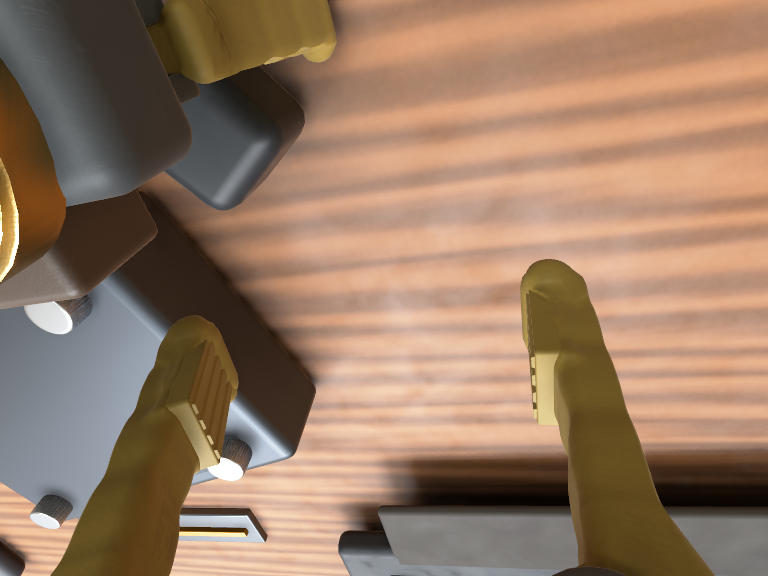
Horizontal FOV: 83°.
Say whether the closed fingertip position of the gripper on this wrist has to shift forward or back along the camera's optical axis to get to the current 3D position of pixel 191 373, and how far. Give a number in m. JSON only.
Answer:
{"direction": "back", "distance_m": 0.024}

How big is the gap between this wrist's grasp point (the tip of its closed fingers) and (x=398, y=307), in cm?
12.5

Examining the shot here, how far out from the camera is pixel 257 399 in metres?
0.246

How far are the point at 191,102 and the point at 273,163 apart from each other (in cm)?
3.8

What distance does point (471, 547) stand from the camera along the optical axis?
0.332 m

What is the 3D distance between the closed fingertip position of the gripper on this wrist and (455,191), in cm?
10.8

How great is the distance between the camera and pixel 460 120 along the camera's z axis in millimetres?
197

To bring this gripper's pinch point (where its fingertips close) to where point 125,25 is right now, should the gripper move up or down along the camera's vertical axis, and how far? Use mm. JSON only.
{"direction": "up", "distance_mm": 66}

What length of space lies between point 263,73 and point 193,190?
58mm

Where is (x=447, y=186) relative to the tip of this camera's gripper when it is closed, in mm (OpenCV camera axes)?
(35, -63, 80)

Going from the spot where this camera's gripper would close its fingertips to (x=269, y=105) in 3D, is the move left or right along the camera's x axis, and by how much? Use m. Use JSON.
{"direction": "left", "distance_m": 0.041}

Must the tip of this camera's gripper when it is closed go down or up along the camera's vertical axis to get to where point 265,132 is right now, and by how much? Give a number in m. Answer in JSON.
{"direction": "up", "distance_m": 0.071}

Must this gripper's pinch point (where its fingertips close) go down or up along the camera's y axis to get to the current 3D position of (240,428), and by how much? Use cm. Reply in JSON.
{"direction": "down", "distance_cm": 6.7}

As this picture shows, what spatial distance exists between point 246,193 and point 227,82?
4.3 centimetres

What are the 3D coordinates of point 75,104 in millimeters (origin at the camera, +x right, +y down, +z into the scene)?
(-55, -33, 78)

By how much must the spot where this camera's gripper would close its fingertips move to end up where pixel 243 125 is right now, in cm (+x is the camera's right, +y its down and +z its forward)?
(-4.8, -7.3, 2.6)

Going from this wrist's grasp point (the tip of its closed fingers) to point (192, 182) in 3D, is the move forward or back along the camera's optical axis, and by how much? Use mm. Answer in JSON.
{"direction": "forward", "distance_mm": 41}

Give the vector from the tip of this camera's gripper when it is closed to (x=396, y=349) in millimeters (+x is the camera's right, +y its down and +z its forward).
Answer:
(12, 27, 143)

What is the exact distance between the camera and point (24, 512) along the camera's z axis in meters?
0.478

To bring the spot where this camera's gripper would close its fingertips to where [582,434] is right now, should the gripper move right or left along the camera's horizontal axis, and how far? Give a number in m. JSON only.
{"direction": "right", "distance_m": 0.038}
